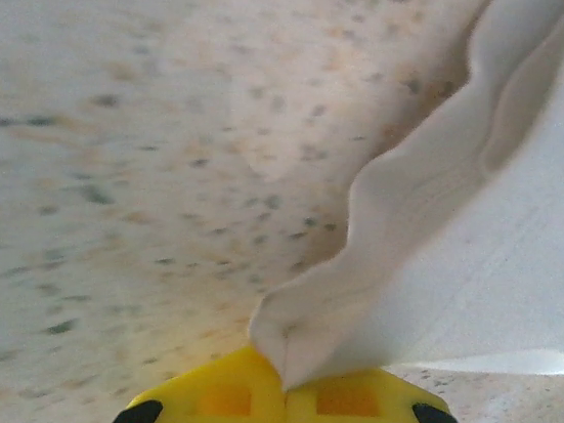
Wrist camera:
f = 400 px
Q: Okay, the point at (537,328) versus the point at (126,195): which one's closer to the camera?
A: the point at (126,195)
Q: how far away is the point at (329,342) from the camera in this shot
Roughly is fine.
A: 3 inches
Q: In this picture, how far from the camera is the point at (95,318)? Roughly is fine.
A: 3 inches
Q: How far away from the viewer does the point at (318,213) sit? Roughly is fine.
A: 3 inches
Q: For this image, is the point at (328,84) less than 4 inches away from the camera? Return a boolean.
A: true
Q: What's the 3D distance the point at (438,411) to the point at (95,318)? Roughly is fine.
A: 2 inches
